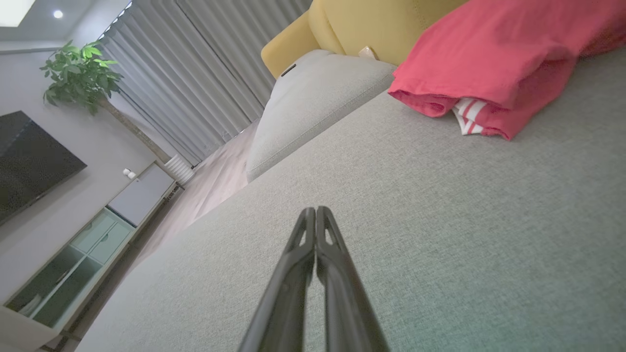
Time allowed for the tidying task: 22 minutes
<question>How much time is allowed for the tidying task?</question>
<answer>The tidying task is allowed 22 minutes.</answer>
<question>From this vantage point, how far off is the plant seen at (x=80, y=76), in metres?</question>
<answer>The camera is 2.53 meters from the plant seen at (x=80, y=76).</answer>
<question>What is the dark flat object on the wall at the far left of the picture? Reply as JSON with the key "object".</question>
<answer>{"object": "television"}</answer>
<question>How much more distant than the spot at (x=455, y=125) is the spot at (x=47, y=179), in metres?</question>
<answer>The gap is 1.77 meters.</answer>
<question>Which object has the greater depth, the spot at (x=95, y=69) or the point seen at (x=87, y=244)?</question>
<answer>The spot at (x=95, y=69), I'd say.</answer>
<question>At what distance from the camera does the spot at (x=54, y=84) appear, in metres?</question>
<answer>The spot at (x=54, y=84) sits about 2.41 meters away.</answer>
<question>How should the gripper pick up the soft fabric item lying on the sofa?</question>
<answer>Pinch a raised fold and lift gently.</answer>
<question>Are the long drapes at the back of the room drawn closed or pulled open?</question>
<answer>They are drawn closed.</answer>
